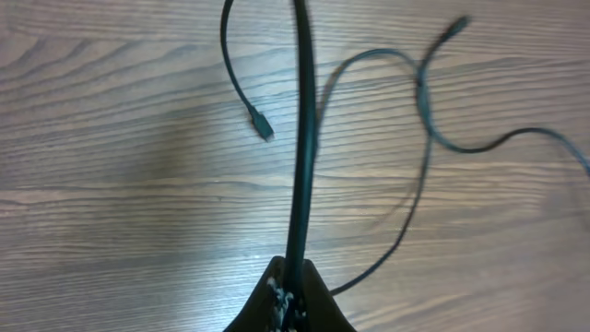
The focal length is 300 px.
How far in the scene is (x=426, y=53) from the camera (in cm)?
31.2

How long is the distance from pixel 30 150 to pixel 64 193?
4.2cm

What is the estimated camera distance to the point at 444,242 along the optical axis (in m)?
0.351

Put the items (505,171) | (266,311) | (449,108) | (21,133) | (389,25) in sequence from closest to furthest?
(266,311) < (21,133) < (389,25) < (449,108) < (505,171)

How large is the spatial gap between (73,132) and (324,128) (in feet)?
0.725

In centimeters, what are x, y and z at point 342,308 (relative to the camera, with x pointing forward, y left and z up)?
(33.3, -5.2, -15.8)

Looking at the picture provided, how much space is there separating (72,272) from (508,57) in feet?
1.628

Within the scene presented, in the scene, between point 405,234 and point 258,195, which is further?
point 405,234

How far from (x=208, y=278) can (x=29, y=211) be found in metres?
0.163

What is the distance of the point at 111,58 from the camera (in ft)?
0.814

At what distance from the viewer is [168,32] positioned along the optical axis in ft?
0.837

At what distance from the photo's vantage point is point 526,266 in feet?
1.268

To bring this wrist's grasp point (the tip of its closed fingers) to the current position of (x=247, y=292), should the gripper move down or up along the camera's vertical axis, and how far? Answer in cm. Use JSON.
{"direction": "down", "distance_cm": 9.5}

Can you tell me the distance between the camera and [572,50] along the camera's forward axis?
35.3 centimetres

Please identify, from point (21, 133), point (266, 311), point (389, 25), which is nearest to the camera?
point (266, 311)

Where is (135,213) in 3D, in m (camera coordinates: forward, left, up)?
(0.270, 0.146, -0.042)

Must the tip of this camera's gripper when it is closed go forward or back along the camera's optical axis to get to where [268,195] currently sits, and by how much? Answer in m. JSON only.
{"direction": "forward", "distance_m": 0.200}

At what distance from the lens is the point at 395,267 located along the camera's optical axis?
341 millimetres

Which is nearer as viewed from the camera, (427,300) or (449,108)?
(449,108)

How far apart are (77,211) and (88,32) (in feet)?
0.495

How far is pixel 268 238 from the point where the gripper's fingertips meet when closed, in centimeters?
21.2

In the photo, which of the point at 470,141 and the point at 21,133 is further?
the point at 470,141

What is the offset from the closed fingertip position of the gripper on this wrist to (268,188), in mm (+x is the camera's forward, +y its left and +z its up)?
(199, 26, 12)

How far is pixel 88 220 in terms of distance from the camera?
26.2cm

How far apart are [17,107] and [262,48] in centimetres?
20.6

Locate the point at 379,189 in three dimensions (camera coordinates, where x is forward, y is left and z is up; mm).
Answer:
(322, -90, -25)

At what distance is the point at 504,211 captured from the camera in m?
0.365
